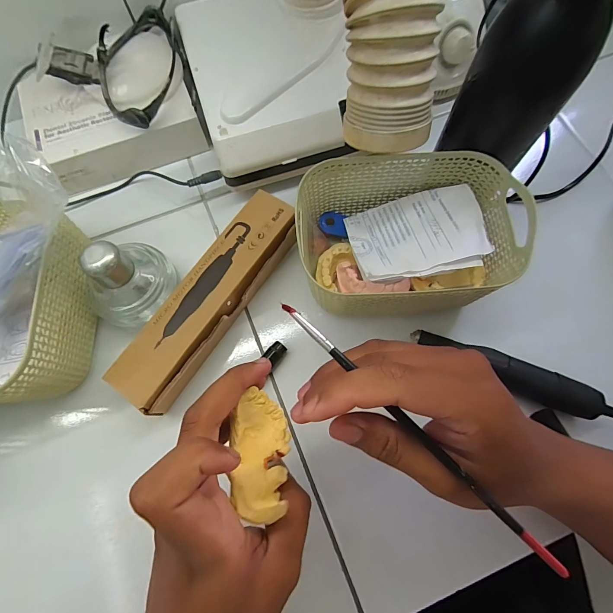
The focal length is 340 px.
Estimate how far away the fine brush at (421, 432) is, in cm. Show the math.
Opposite edges: (281, 304), (569, 577)
Real span across the view ~ 18.9 cm
Span in the image = sqrt((569 - 281)**2 + (577 - 304)**2) = 397 px
Distance = focal length * real span / span in the image = 340 * 18.9 / 397 = 16.2 cm
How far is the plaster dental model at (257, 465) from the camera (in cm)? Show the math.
Opposite edges: (257, 387), (254, 525)
Real span across the view ~ 7.5 cm
Span in the image = sqrt((257 - 254)**2 + (525 - 387)**2) = 138 px
Distance = focal length * real span / span in the image = 340 * 7.5 / 138 = 18.5 cm
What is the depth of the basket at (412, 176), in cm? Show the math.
Opposite edges: (295, 234), (536, 234)
Real span across the view ~ 20.6 cm
Span in the image = 536 - 295 = 241 px
Distance = focal length * real span / span in the image = 340 * 20.6 / 241 = 29.1 cm
